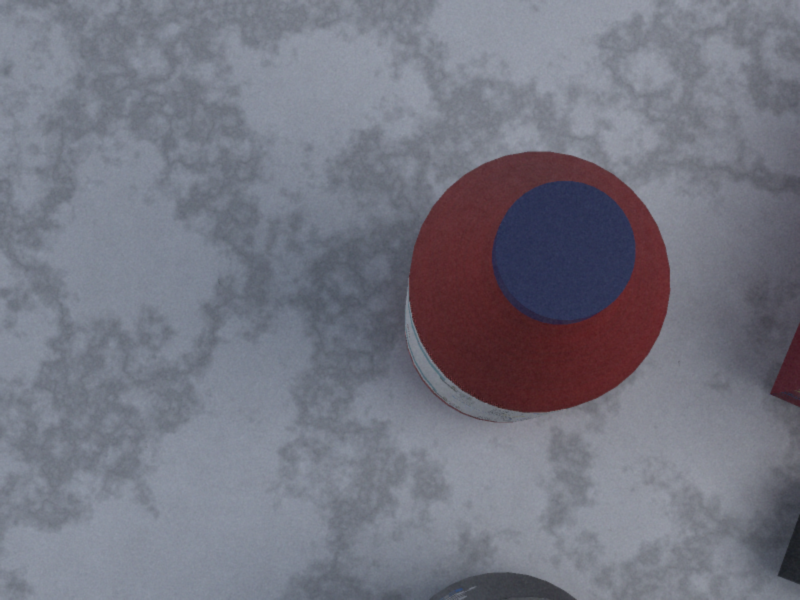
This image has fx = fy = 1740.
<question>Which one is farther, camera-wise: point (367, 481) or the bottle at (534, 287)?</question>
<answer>point (367, 481)</answer>
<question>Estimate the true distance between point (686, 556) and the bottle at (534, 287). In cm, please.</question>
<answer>22.7 cm</answer>
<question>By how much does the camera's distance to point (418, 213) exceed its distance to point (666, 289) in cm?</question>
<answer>14.9 cm</answer>
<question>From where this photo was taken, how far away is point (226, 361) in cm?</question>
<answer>57.5 cm</answer>
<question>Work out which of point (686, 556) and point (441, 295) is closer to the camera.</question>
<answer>point (441, 295)</answer>
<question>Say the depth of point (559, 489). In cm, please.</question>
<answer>57.2 cm</answer>
